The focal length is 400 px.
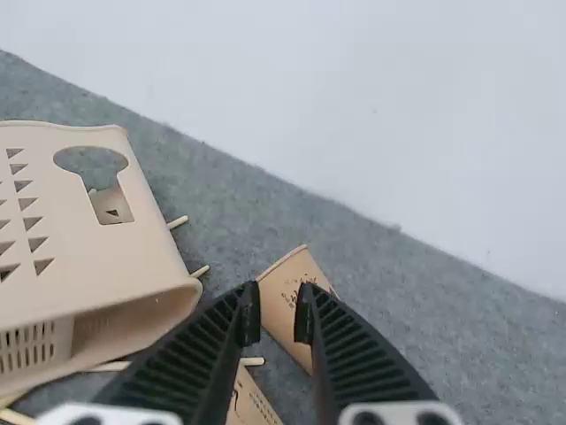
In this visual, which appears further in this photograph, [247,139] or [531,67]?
[247,139]

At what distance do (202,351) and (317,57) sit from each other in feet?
1.254

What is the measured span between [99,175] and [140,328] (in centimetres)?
16.3

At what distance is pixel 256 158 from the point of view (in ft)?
1.700

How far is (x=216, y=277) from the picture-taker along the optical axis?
351 mm

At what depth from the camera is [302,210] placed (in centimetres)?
45.8

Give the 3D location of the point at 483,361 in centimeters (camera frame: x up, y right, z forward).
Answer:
(-14.8, 19.8, 39.2)

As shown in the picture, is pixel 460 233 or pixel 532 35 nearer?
pixel 532 35

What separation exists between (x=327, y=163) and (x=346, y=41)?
0.475 feet

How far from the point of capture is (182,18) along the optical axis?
43.4cm

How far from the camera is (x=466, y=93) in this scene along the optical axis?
41.0 cm

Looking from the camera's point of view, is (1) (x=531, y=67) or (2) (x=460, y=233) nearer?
(1) (x=531, y=67)

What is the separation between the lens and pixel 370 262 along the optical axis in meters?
0.436

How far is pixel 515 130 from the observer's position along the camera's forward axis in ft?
1.382

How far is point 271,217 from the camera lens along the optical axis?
431mm

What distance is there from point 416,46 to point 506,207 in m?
0.224

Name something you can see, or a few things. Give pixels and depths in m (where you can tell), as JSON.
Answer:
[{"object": "cup", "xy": [287, 287]}, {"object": "white wall", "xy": [354, 106], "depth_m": 0.445}]

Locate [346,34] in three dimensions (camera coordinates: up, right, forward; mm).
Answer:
(173, 66, 401)
